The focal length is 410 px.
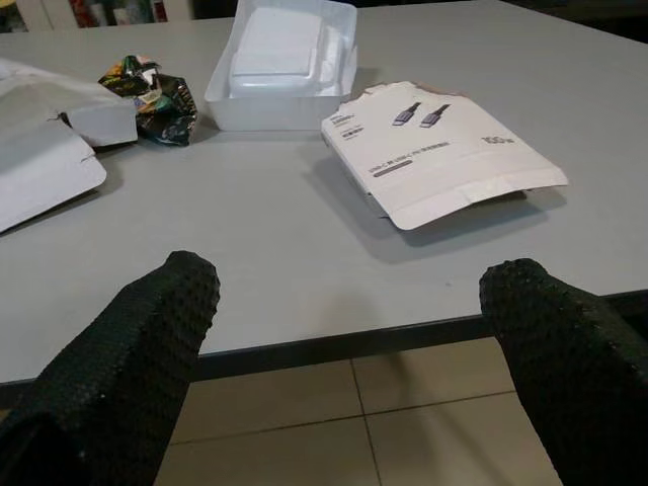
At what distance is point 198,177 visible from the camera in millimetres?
261

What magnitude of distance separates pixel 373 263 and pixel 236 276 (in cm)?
6.5

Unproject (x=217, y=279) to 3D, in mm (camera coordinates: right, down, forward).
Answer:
(-26, 10, 99)

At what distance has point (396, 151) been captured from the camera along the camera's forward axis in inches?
8.82

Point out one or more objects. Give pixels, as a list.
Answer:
- cable box [440,152]

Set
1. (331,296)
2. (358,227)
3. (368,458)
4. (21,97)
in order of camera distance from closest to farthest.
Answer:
1. (331,296)
2. (358,227)
3. (21,97)
4. (368,458)

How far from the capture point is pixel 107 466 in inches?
2.25

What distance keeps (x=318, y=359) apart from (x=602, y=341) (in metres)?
0.120

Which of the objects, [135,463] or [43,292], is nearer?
[135,463]

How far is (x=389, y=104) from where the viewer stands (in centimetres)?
25.6

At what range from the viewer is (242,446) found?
2.630 ft

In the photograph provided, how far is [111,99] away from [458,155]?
0.249 metres

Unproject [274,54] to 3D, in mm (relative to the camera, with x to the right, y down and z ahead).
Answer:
(-37, -142, 315)

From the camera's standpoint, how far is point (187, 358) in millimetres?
82

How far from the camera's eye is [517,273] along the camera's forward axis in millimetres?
86

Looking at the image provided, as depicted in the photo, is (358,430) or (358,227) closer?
(358,227)

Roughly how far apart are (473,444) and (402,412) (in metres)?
0.146

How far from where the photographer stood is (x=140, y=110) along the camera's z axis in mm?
308
